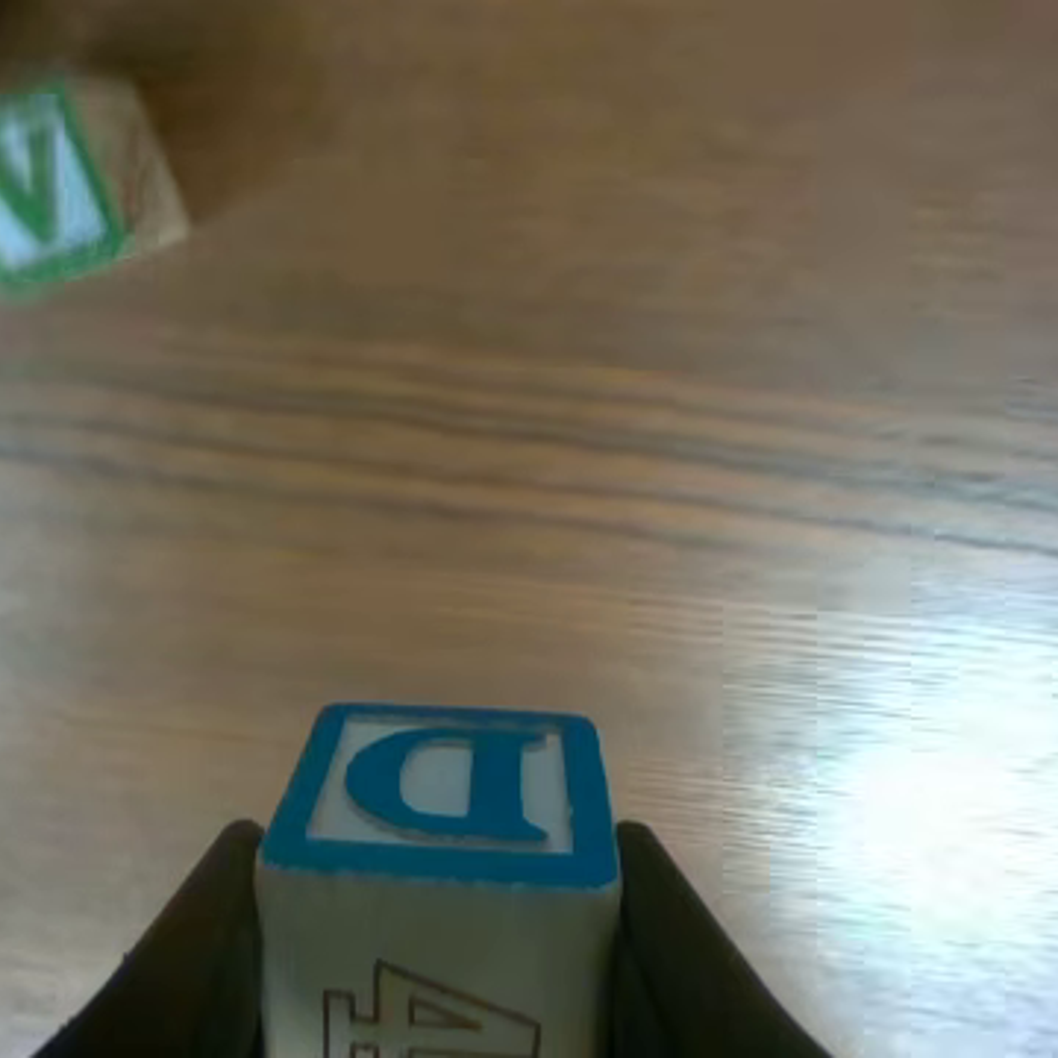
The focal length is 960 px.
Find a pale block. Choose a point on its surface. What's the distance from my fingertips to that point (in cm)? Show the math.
Where the fingertips would meet: at (430, 876), depth: about 9.5 cm
Pale block: at (436, 862), depth: about 8.0 cm
Ahead = object depth - fingertip depth = 8.0 - 9.5 = -1.5 cm
Right of the fingertips: about 0.1 cm
Down from the fingertips: about -0.7 cm
Distance = sqrt(ahead^2 + right^2 + down^2) = sqrt((-1.5)^2 + 0.1^2 + (-0.7)^2) = 1.7 cm
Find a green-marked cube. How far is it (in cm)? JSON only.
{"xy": [51, 174], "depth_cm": 16.4}
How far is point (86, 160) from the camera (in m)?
0.163
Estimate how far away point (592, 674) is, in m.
0.226
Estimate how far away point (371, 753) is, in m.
0.094
